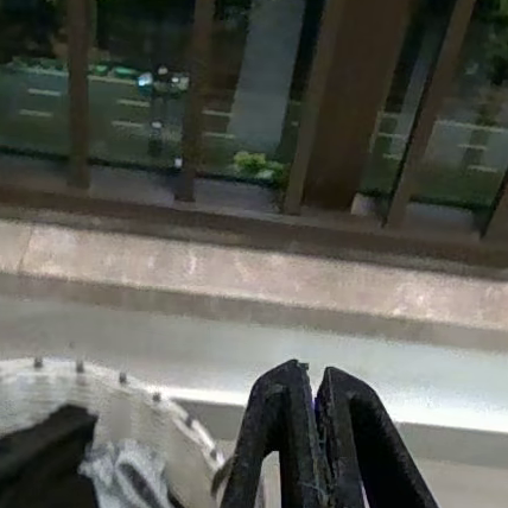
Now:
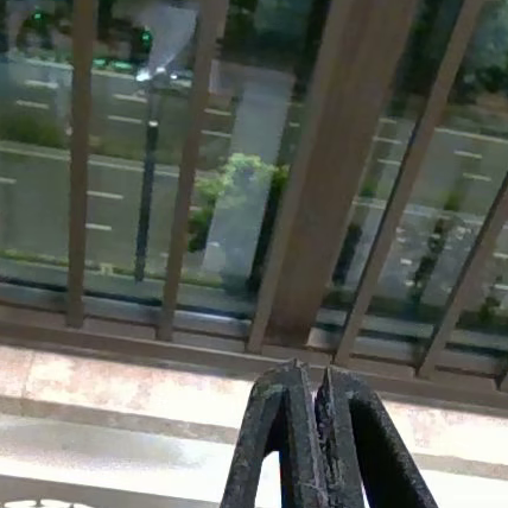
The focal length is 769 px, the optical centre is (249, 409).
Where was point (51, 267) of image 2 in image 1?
[48, 120]
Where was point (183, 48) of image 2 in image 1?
out of view
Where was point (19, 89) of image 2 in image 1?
out of view
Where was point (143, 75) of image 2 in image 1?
out of view
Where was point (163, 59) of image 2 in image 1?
out of view
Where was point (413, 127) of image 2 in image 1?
out of view
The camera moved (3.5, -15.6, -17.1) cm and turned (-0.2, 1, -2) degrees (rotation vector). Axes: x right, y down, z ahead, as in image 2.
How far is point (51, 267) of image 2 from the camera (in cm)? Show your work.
In image 1: (48, 120)
Lens distortion: small
Corrected for the turn = (48, 120) rotated by (0.2, -1, 2) degrees = (44, 108)
Parallax in y = 108 - 267 = -159 px
Pixels from centre = 108 - 409 = -301 px
Depth = (focal length * move down - pixels from centre * move ahead) / parallax = (769 * (-15.6) - (-301) * (-17.1)) / (-159) = (-11996.4 - 5147.1) / (-159) = -17143.5 / (-159) = 107.8 cm
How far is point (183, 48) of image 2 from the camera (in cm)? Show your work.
In image 1: out of view, so can't triangulate
Depth: about 84.9 cm
